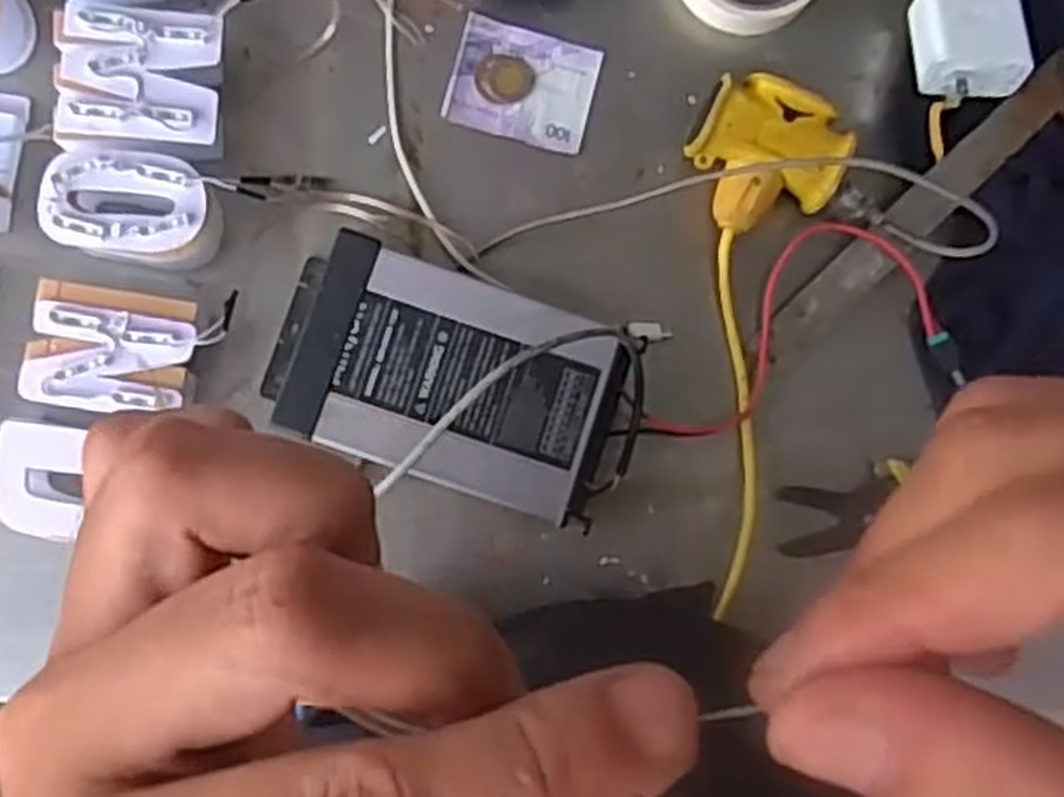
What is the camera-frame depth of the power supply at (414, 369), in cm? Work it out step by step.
Opposite edges: (286, 319), (606, 440)
Physical size across the view ≈ 18.5 cm
Size in the image = √((606 − 286)² + (440 − 319)²) = 342 px
Focal length ≈ 1040 px
Distance = focal length × physical size / size in the image = 1040 × 18.5 / 342 = 56.3 cm
